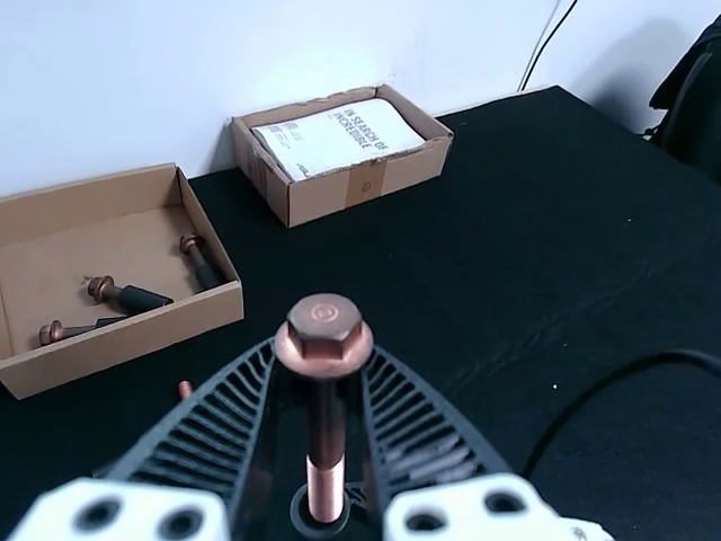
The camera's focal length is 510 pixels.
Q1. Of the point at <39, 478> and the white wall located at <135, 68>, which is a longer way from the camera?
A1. The white wall located at <135, 68>

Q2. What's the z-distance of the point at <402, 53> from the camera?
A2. 0.612 meters

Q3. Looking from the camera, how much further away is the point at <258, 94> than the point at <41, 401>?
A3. 0.167 meters

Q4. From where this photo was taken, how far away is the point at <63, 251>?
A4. 0.472 meters

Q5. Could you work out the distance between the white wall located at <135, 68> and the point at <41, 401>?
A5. 0.292 meters

